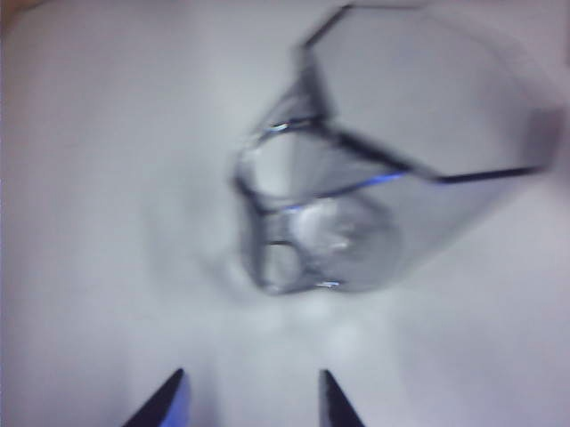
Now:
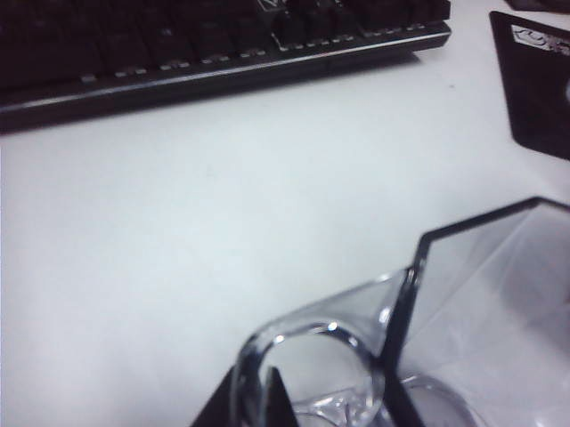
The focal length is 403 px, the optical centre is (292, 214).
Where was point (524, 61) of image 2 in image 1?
out of view
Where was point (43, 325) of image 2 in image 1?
[231, 113]
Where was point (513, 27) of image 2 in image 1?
out of view
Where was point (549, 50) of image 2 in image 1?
out of view
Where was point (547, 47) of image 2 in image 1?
out of view
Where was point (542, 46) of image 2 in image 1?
out of view
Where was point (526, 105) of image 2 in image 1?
out of view
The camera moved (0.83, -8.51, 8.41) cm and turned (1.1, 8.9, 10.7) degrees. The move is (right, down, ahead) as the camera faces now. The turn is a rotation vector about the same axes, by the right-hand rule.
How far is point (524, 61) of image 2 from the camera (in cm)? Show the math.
Match in image 1: out of view, so can't triangulate
Estimated depth ≈ 31.6 cm
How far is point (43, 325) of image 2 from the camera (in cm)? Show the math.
Match in image 1: (231, 113)
Lens distortion: small
Without the rotation = (231, 113) rotated by (-1.1, -8.9, -10.7) degrees = (148, 137)
Parallax in y = 137 - 325 = -188 px
Pixels from centre = 137 - 214 = -77 px
Depth = (focal length × move down - pixels from centre × move ahead) / parallax = (403 × (-8.51) - (-77) × 8.41) / (-188) = (-3429.53 - (-647.57)) / (-188) = -2781.96 / (-188) = 14.8 cm
